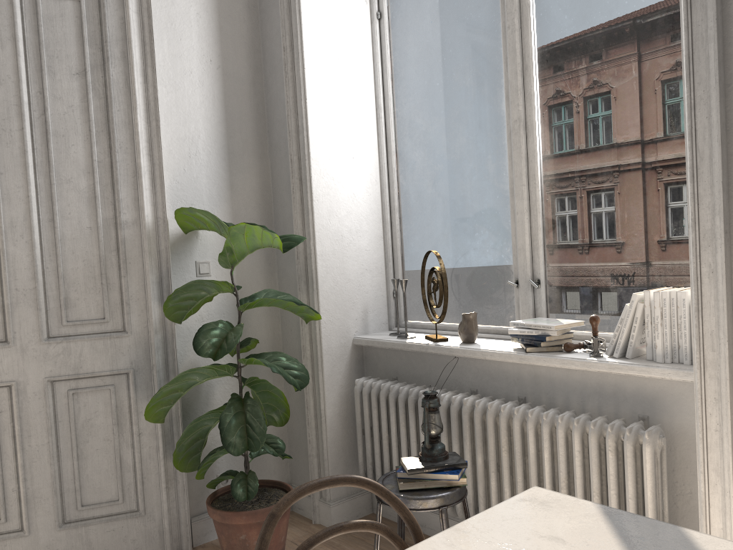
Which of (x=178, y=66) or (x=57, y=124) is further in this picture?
(x=178, y=66)

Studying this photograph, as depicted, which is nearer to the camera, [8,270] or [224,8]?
[8,270]

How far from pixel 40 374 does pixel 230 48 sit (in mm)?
1833

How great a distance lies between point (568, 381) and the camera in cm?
244

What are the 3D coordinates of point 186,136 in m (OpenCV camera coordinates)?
(-0.88, -0.70, 3.10)

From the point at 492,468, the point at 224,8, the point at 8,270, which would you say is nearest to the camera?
the point at 492,468

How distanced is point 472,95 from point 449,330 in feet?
3.73

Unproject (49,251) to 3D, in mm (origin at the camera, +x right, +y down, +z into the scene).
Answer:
(-1428, -130, 2862)

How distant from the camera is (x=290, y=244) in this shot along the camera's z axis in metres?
2.61

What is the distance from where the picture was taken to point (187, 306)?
9.59ft

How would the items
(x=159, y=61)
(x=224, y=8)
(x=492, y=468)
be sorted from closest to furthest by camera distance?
1. (x=492, y=468)
2. (x=159, y=61)
3. (x=224, y=8)

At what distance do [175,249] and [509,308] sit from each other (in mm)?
1604

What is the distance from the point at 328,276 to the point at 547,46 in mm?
1453

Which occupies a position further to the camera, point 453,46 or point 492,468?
point 453,46

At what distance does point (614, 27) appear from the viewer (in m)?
2.44

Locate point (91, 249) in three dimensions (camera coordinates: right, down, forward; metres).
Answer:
(-1.26, -0.14, 2.91)

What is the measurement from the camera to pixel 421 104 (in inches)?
127

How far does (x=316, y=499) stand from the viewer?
3.26 m

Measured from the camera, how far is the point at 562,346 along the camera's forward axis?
2486 mm

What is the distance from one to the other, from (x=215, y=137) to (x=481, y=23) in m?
1.39

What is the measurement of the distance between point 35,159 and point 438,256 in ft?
6.09

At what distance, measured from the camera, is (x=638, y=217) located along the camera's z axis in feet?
7.97

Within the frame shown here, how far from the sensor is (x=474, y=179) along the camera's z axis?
301 centimetres
